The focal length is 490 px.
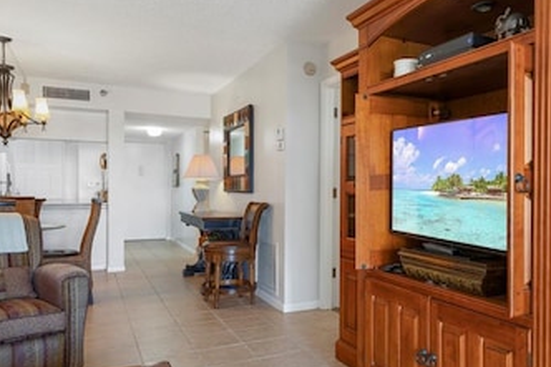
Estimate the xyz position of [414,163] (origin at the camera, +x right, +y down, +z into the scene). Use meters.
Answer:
(0.67, -0.09, 2.27)

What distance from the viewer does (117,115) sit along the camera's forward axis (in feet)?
23.9

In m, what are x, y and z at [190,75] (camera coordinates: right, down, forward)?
(-1.00, -1.31, 6.45)

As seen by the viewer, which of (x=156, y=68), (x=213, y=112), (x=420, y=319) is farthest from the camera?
(x=213, y=112)

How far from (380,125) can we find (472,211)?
2.45ft

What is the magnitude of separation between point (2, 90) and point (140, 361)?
323 cm

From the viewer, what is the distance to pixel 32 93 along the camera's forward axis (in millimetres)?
6868

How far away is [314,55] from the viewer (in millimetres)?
4836

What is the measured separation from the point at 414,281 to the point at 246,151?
381 centimetres

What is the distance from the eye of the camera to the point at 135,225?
1094 centimetres

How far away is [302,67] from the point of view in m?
4.80

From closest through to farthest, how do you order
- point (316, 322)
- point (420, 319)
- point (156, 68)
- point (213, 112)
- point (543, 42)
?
1. point (543, 42)
2. point (420, 319)
3. point (316, 322)
4. point (156, 68)
5. point (213, 112)

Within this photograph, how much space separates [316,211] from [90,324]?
7.20 ft

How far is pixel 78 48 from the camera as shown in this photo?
5439mm

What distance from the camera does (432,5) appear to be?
2171 mm

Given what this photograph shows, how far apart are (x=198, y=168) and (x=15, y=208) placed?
7.02 ft

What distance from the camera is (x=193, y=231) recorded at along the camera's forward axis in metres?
9.36

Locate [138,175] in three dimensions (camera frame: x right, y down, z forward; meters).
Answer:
(-2.79, -0.13, 11.03)

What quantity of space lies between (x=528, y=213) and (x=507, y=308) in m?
0.34

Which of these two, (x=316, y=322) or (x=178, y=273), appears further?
(x=178, y=273)

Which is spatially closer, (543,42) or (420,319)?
(543,42)

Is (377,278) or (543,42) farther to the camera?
(377,278)

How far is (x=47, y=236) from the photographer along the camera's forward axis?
7350 mm
